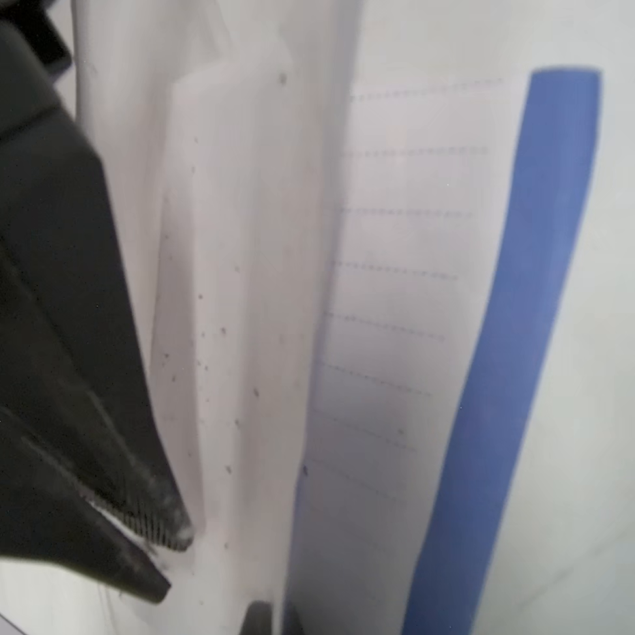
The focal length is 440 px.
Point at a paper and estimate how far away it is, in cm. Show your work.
Position in the image: (431, 139)
Edges: (316, 367), (461, 392)
Apparent span = √((461 − 316)² + (392 − 367)²) = 147 px
Real span ≈ 2.8 cm
Depth = focal length × real span / apparent span = 440 × 2.8 / 147 = 8.4 cm
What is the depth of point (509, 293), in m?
0.07
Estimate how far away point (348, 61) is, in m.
0.09
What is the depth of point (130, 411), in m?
0.07
